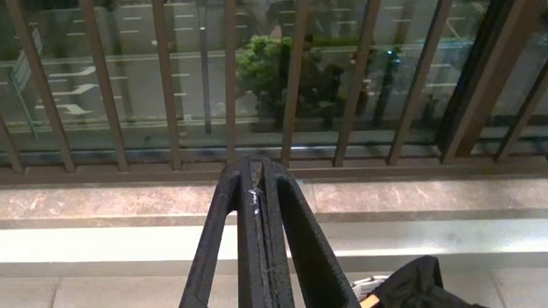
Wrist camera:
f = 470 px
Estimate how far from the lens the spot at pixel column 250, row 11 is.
Roughly 34.4 in from the viewpoint.
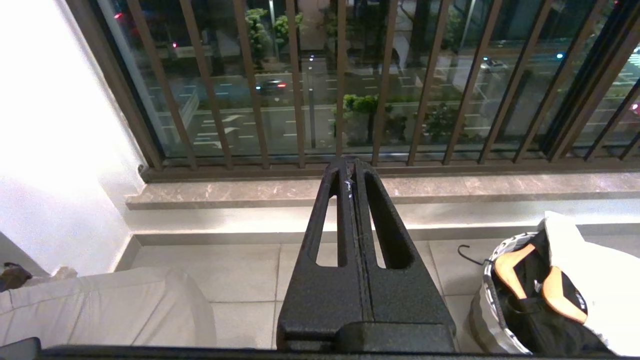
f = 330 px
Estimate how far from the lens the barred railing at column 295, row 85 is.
Roughly 37.0 in from the viewpoint.
